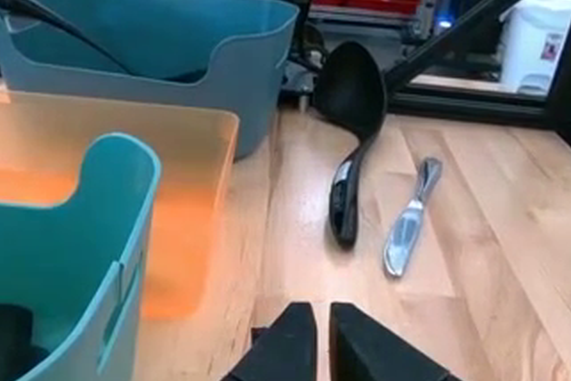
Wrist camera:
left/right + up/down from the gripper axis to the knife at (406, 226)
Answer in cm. Go 9.2 cm to the right and 9.0 cm down.
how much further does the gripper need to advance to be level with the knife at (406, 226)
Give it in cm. 32.1 cm from the fingertips.
